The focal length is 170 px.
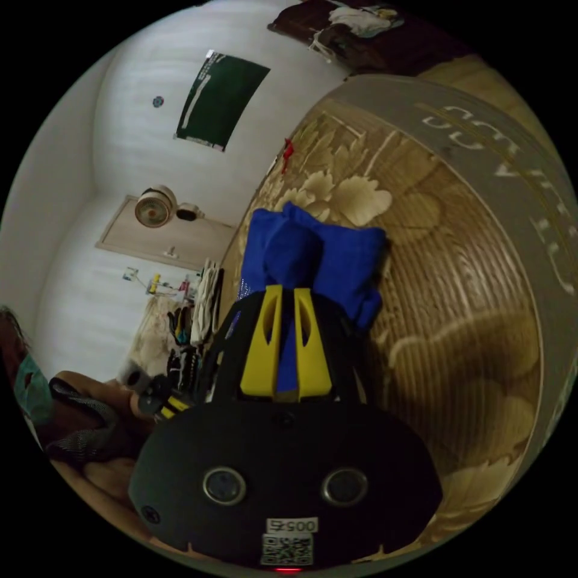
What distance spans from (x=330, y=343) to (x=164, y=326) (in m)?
2.391

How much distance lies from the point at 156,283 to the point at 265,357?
2658 mm

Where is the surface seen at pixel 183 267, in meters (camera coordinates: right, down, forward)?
(-1.553, -0.398, 2.258)

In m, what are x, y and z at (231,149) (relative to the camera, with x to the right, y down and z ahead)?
(-0.700, -1.814, 1.596)

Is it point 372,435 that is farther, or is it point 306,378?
point 306,378

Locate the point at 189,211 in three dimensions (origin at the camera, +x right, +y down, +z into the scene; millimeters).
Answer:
(-846, -720, 1229)

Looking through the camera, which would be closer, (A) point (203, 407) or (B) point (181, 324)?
(A) point (203, 407)

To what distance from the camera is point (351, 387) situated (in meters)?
0.060

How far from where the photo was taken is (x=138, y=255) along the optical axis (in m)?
1.822

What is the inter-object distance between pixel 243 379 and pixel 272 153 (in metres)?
2.490

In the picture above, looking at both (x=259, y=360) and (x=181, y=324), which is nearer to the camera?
(x=259, y=360)

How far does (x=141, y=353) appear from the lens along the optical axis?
61.66 inches

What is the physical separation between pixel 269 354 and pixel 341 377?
0.107ft

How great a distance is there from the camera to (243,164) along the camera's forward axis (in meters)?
1.827

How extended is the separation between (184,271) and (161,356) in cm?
124.0

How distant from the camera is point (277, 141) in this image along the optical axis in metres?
1.588

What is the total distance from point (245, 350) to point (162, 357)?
229.0 cm

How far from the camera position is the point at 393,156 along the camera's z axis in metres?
0.124

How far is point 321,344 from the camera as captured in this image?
0.078 meters

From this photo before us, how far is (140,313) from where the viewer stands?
5.763ft

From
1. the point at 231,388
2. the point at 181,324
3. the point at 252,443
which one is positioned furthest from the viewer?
the point at 181,324

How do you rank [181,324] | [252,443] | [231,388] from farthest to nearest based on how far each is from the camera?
[181,324] > [231,388] > [252,443]

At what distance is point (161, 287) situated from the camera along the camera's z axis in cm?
201.1
